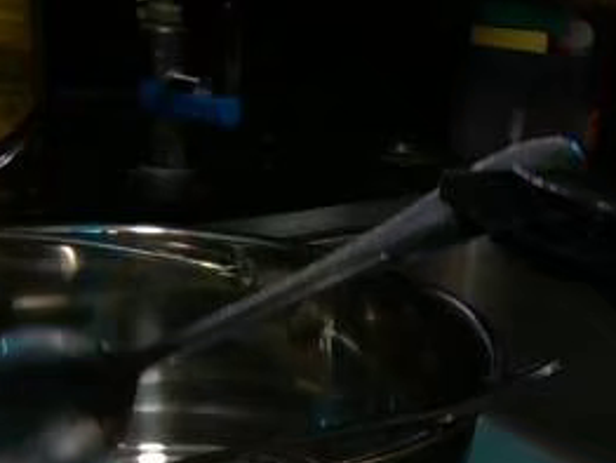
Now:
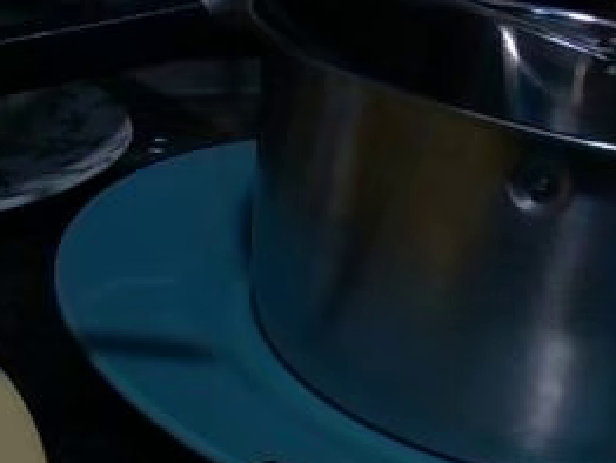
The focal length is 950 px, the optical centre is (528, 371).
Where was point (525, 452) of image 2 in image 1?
out of view
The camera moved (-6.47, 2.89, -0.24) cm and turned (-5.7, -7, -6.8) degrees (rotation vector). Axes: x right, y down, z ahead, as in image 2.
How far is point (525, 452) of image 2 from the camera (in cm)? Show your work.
Same point in image 1: out of view, so can't triangulate
Estimated depth ≈ 18.3 cm
